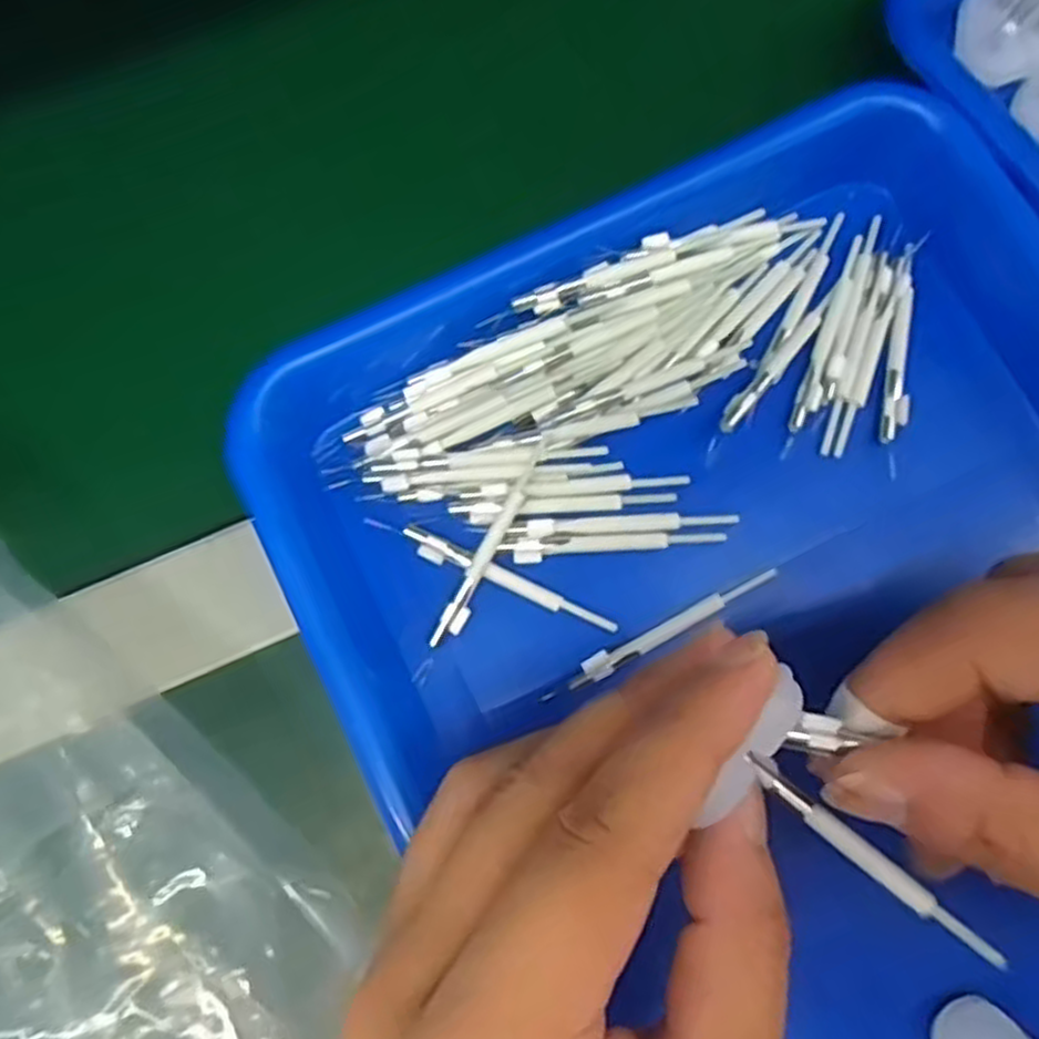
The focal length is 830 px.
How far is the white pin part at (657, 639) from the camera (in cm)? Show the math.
Opposite edges: (541, 696), (775, 576)
Actual size ≈ 7.8 cm
Size in pixels = √((775 - 541)² + (696 - 576)²) = 263 px
Distance from the camera = focal length · actual size / size in pixels = 830 · 7.8 / 263 = 24.6 cm
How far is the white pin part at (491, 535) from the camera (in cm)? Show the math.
Opposite edges: (541, 443), (440, 644)
Actual size ≈ 6.7 cm
Size in pixels = √((541 - 440)² + (644 - 443)²) = 225 px
Distance from the camera = focal length · actual size / size in pixels = 830 · 6.7 / 225 = 24.7 cm
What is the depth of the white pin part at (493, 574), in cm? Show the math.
Opposite edges: (372, 520), (614, 633)
Actual size ≈ 8.1 cm
Size in pixels = √((614 - 372)² + (633 - 520)²) = 267 px
Distance from the camera = focal length · actual size / size in pixels = 830 · 8.1 / 267 = 25.2 cm
